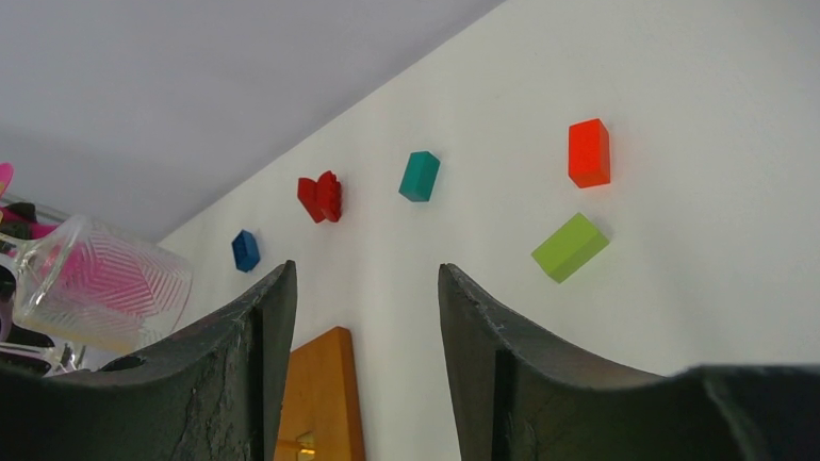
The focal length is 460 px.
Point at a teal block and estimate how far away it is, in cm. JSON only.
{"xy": [421, 173], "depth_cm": 49.7}
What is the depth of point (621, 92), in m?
0.401
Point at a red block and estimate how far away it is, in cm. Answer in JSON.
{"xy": [587, 136], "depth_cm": 37.7}
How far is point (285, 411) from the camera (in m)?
0.486
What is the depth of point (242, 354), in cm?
8.5
